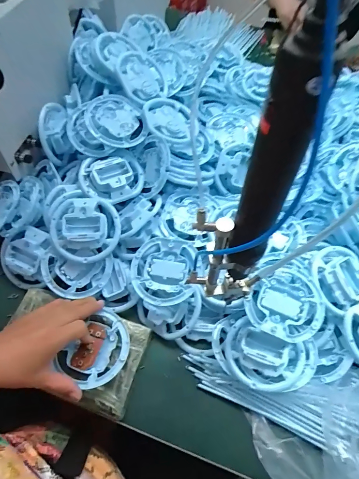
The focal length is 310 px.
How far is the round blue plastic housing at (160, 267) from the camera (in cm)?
46.6
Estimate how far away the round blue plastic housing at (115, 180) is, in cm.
50.6
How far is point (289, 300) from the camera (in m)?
0.414
